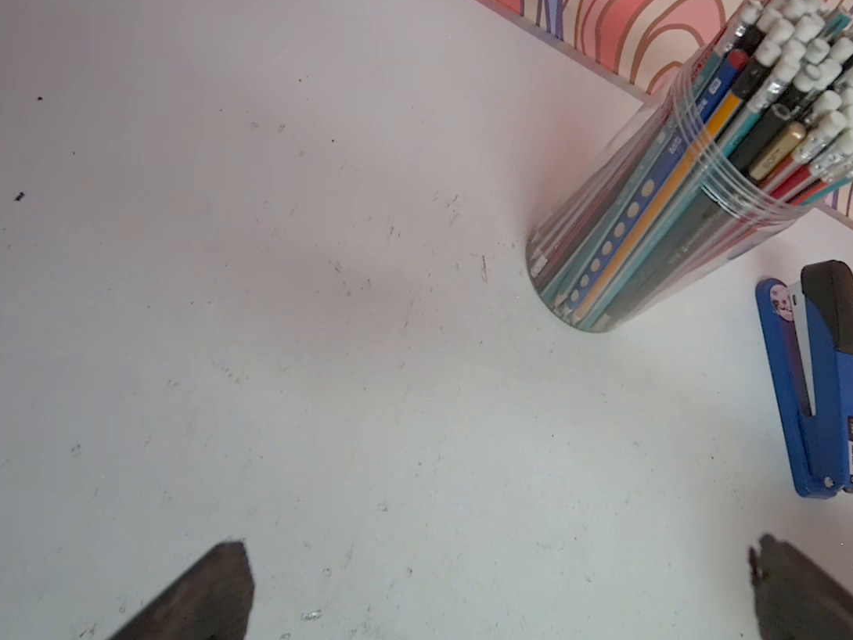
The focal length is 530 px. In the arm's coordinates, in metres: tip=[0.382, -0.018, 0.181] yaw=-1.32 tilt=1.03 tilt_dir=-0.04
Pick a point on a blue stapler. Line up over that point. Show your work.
Blue stapler: at (810, 311)
Going straight down, the gripper lands at: (333, 576)
Gap right in the image ≈ 0.300 m
Gap up in the image ≈ 0.155 m
Image right, in the arm's axes = (cos(yaw), sin(yaw)) = (cos(-1.32), sin(-1.32)) = (0.248, -0.969)
Image up, in the arm's axes = (-sin(yaw), cos(yaw)) = (0.969, 0.248)
Move = gap right · image right + gap up · image up = 0.300 · (0.248, -0.969) + 0.155 · (0.969, 0.248) = (0.225, -0.252) m
Target = tip + move = (0.382, -0.018) + (0.225, -0.252) = (0.607, -0.270) m
Length of the move = √(0.225² + (-0.252)²) = 0.338 m
Lined up before moving (within 0.02 m)? 0.338 ≥ 0.02, so no
